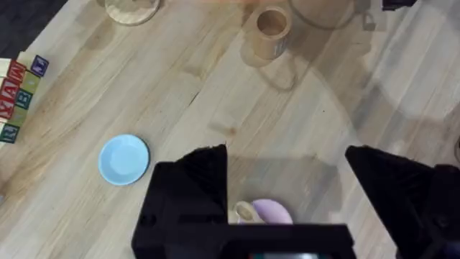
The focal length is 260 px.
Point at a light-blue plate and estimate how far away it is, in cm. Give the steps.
Position in the image: (123, 155)
Edges: (98, 160), (149, 160)
Apparent span = 149 - 98 = 51 px
Physical span ~ 7.9 cm
Depth = focal length * physical span / apparent span = 260 * 7.9 / 51 = 40.3 cm
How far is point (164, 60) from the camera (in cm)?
44.9
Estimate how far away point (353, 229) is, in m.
0.372
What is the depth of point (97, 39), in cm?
46.6
